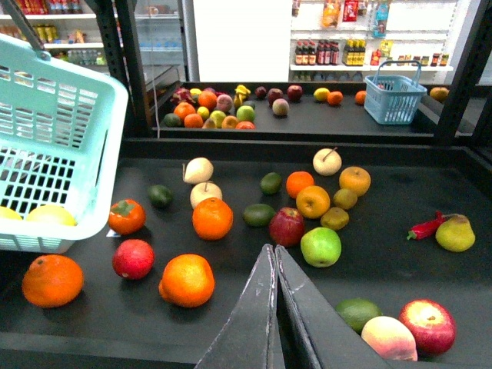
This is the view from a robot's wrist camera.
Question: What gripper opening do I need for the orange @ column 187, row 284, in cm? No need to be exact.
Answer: Just about 10 cm.

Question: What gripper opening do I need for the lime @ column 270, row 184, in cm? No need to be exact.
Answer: Just about 6 cm.

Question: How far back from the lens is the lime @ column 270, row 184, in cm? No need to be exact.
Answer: 89 cm.

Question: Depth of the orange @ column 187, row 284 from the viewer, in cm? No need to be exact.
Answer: 54 cm from the camera.

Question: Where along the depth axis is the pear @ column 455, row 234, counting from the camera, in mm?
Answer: 674 mm, roughly.

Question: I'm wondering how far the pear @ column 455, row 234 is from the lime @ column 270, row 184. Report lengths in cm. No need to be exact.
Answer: I'd say 46 cm.

